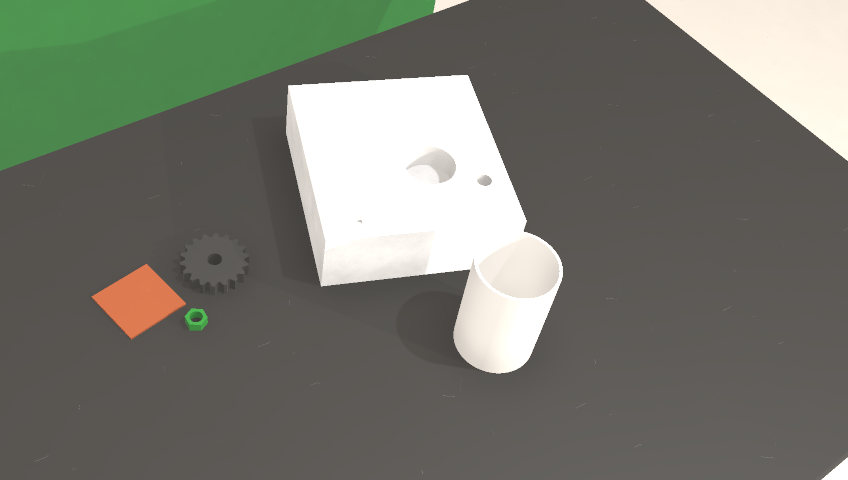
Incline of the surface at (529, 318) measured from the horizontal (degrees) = 90
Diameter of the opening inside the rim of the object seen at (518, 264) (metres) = 0.065
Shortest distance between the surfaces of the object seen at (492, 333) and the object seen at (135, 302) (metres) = 0.227
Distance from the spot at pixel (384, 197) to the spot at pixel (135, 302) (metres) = 0.226
